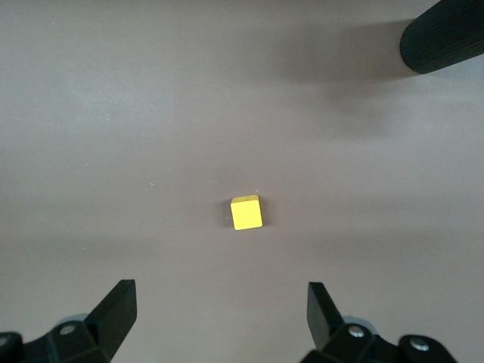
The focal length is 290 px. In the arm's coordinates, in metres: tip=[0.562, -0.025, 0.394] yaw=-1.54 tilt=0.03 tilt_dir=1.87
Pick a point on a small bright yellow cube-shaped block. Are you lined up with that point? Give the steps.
Small bright yellow cube-shaped block: at (246, 207)
Where the gripper would land: (242, 188)
Offset right in the picture ≈ 0.007 m
Offset up in the picture ≈ -0.026 m
Picture right, in the arm's axes = (cos(yaw), sin(yaw)) = (cos(-1.54), sin(-1.54)) = (0.031, -1.000)
Picture up, in the arm's axes = (-sin(yaw), cos(yaw)) = (1.000, 0.031)
Move = offset right × picture right + offset up × picture up = 0.007 × (0.031, -1.000) + (-0.026) × (1.000, 0.031) = (-0.026, -0.008) m
Target = tip + move = (0.562, -0.025) + (-0.026, -0.008) = (0.536, -0.033) m
Distance to move = √((-0.026)² + (-0.008)²) = 0.027 m
Lined up (within 0.02 m)? 0.027 ≥ 0.02, so no
